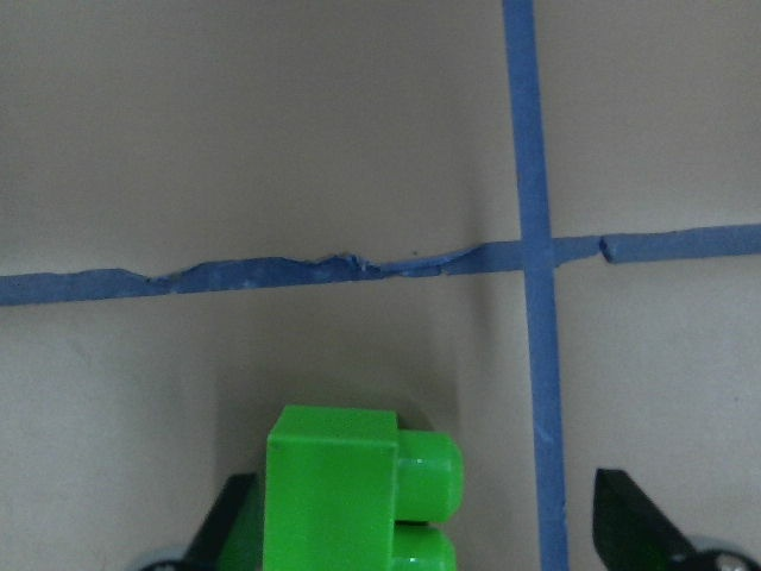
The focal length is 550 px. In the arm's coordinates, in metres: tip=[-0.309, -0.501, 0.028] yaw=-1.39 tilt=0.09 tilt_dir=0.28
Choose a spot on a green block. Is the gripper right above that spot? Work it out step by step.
Green block: at (350, 475)
Going straight down, the gripper lands at: (424, 483)
Offset right in the image ≈ -0.021 m
Offset up in the image ≈ 0.005 m
Image right, in the arm's axes = (cos(yaw), sin(yaw)) = (cos(-1.39), sin(-1.39)) = (0.180, -0.984)
Image up, in the arm's axes = (-sin(yaw), cos(yaw)) = (0.984, 0.180)
Move = offset right × image right + offset up × image up = -0.021 × (0.180, -0.984) + 0.005 × (0.984, 0.180) = (0.001, 0.022) m
Target = tip + move = (-0.309, -0.501) + (0.001, 0.022) = (-0.308, -0.479) m
Distance to move = √(0.001² + 0.022²) = 0.022 m
Lined up (within 0.02 m)? 0.022 ≥ 0.02, so no
